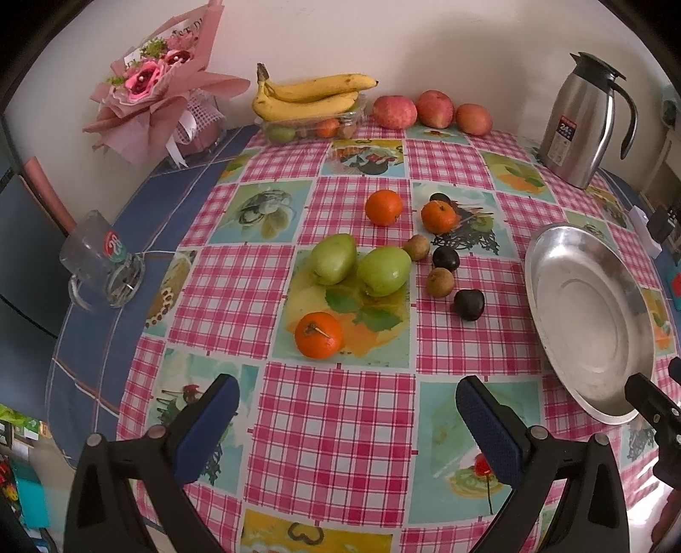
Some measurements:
The spot at pixel (454,200) vs the spot at pixel (190,362): how much deeper into the scene is the first? Use cm. No need to be exact. Reply in plain English.
Answer:
It's 8 cm farther away.
From where this photo was taken, how far away is the spot at pixel (332,488)? Use cm. No need to be exact. Reply in plain English.
Answer:
I'd say 15 cm.
From where this photo was taken, how far away is the spot at pixel (282,463)? Use cm. No need to be exact. Reply in plain English.
Answer:
17 cm or so.
Which is farther away in this picture, the spot at pixel (410,406) or the spot at pixel (491,242)? Reply in plain English.
Answer:
The spot at pixel (491,242) is farther.
Measure the spot at pixel (410,406) to the spot at pixel (454,200), straight line. Use cm. No need to be exact. Reply in plain English.
Answer:
The distance is about 25 cm.
Quick check: how far is the spot at pixel (190,362) from the spot at pixel (282,463)? Use cm. No need to be exact. Reply in plain English.
Answer:
Around 13 cm.
Compute the depth of the spot at pixel (371,457) in camera coordinates. Use cm. No need to be exact. Reply in plain English.
Answer:
Roughly 17 cm from the viewpoint.
